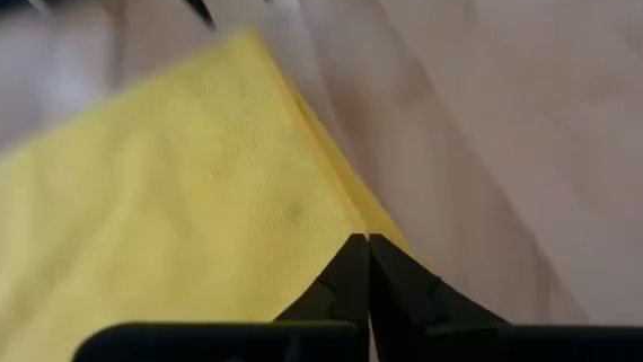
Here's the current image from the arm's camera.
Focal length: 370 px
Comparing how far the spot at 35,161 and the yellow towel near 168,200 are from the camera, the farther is the spot at 35,161.
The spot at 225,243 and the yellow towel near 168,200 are 1.7 in apart.
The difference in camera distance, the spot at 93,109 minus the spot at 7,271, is 2.2 in.
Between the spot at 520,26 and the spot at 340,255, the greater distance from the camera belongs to the spot at 520,26.
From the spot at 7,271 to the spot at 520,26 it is 11.8 in.
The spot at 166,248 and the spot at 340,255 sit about 4.6 in from each other.
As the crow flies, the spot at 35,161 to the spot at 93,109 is 1.8 in.
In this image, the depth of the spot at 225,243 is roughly 6.6 in.
